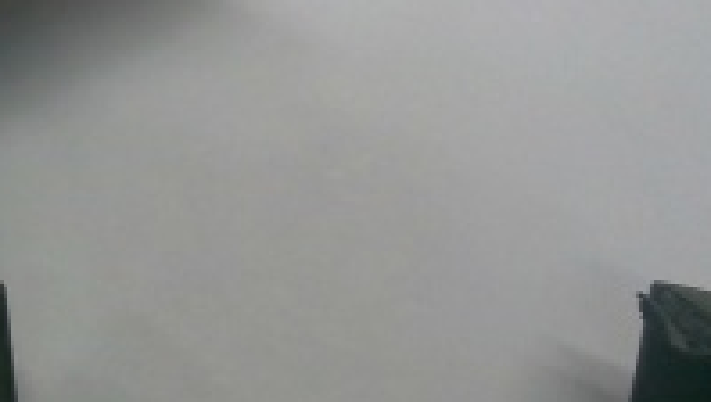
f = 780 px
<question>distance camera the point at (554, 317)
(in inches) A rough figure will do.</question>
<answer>It's 4 inches away.</answer>
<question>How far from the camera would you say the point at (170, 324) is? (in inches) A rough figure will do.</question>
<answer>I'd estimate 4 inches.</answer>
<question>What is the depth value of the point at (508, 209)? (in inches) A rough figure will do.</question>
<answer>Maybe 5 inches.</answer>
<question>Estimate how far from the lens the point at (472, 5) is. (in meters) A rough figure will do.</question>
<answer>0.14 meters, roughly.</answer>
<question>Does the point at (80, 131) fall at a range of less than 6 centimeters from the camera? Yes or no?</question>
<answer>no</answer>
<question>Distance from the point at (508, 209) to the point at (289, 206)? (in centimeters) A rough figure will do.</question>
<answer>~3 centimeters</answer>
